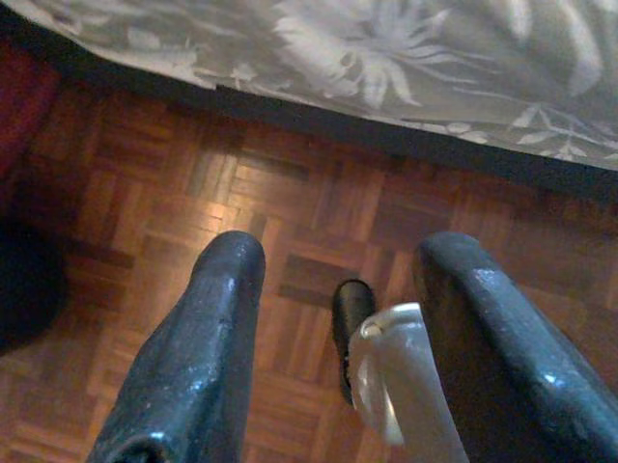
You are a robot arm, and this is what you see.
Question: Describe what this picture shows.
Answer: Two dark gripper fingers point down toward a parquet floor, with a shiny silver object and a black cylindrical item near the right finger and floral fabric along the top.

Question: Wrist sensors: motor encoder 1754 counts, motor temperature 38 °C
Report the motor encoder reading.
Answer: The motor encoder reads 1754 counts.

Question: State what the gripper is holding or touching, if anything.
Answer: Possibly the silver object by the right finger

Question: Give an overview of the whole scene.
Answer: The view looks down at a brown wooden parquet floor between two dark, glossy gripper fingers. A pale fabric with a leaf and flower pattern, edged by a dark strip, runs across the top. A shiny silver object and a black cylindrical item are near the right finger, and a dark rounded shape and a patch of red are at the left.

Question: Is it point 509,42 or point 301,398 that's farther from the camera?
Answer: point 301,398

